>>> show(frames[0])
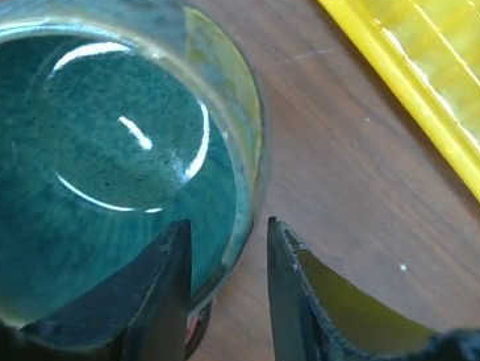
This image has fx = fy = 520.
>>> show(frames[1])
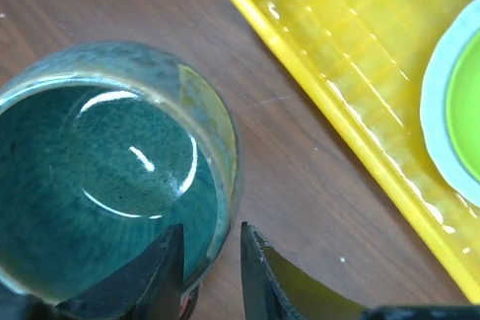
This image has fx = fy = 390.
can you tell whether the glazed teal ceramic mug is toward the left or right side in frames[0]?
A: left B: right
A

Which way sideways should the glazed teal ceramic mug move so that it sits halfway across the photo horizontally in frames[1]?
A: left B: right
B

